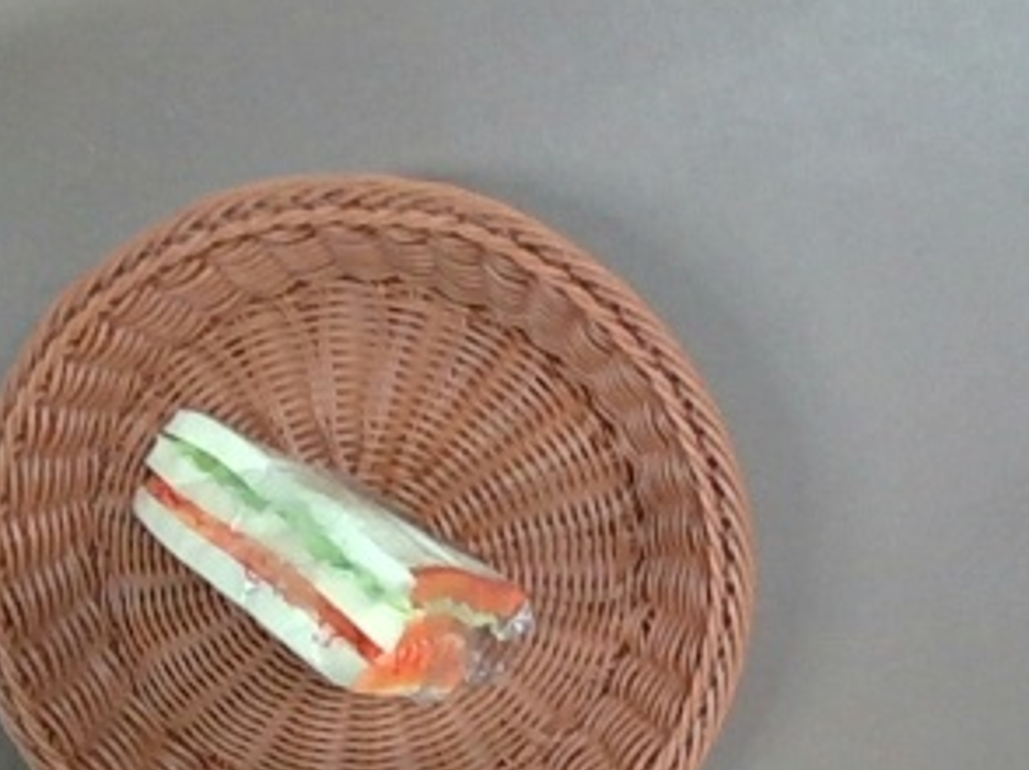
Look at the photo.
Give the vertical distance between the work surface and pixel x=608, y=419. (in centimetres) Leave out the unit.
2.5
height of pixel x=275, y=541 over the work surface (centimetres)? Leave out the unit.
5.5
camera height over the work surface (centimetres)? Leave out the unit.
53.8
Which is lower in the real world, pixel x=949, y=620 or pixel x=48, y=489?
pixel x=949, y=620
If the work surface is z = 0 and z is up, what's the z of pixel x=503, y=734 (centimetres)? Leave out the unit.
1.7
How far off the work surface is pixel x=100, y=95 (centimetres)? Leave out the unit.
0.0
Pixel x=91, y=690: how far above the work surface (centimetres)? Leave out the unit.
2.7
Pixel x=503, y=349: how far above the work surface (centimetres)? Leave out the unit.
1.9
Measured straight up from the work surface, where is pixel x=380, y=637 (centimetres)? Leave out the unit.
7.4
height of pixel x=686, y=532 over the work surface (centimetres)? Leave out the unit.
3.6
